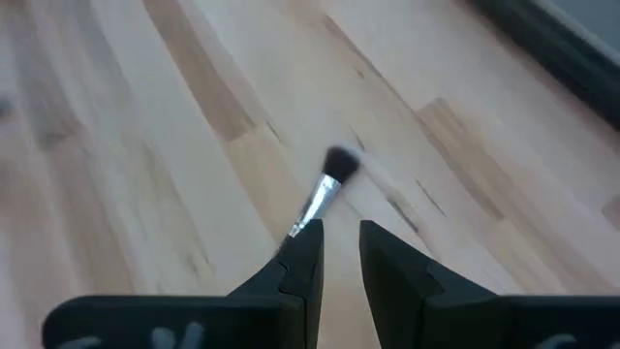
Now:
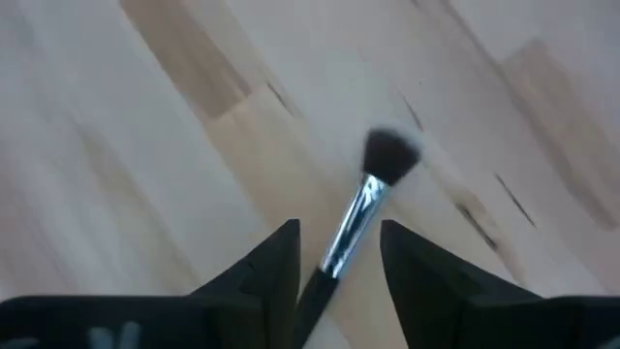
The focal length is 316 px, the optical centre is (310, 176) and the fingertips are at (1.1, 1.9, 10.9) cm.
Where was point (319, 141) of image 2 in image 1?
[296, 155]
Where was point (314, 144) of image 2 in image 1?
[293, 158]
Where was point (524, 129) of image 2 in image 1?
[434, 151]
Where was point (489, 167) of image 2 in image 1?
[411, 173]
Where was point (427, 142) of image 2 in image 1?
[367, 157]
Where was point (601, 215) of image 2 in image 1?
[492, 211]
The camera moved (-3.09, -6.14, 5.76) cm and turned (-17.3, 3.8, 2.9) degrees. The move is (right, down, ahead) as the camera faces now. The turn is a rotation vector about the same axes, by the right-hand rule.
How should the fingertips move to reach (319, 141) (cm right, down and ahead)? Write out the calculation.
Match in image 1: (296, 155)
Lens distortion: small
Without the rotation = (296, 155) rotated by (17.3, -3.8, -2.9) degrees = (269, 55)
Parallax in y = 55 - 141 = -86 px
Pixels from centre = 55 - 176 = -121 px
Depth = (focal length × move down - pixels from centre × move ahead) / parallax = (316 × (-6.14) - (-121) × 5.76) / (-86) = (-1940.24 - (-696.96)) / (-86) = -1243.28 / (-86) = 14.5 cm
Right of the camera = (x - centre x) × depth / focal length = (319 - 310) × 14.5 / 316 = 0.4 cm
Down from the camera = (y - centre y) × depth / focal length = (141 - 176) × 14.5 / 316 = -1.6 cm
Offset = (right, down, depth) - fingertips = (0.4, -1.6, 14.5) - (1.1, 1.9, 10.9) = (-0.7, -3.5, 3.6) cm
Between the fingers? no
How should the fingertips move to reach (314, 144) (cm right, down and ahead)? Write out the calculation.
Match in image 1: (293, 158)
Lens distortion: small
Without the rotation = (293, 158) rotated by (17.3, -3.8, -2.9) degrees = (266, 59)
Parallax in y = 59 - 144 = -85 px
Pixels from centre = 59 - 176 = -117 px
Depth = (focal length × move down - pixels from centre × move ahead) / parallax = (316 × (-6.14) - (-117) × 5.76) / (-85) = (-1940.24 - (-673.92)) / (-85) = -1266.32 / (-85) = 14.9 cm
Right of the camera = (x - centre x) × depth / focal length = (314 - 310) × 14.9 / 316 = 0.2 cm
Down from the camera = (y - centre y) × depth / focal length = (144 - 176) × 14.9 / 316 = -1.5 cm
Offset = (right, down, depth) - fingertips = (0.2, -1.5, 14.9) - (1.1, 1.9, 10.9) = (-0.9, -3.4, 4.0) cm
Between the fingers? no
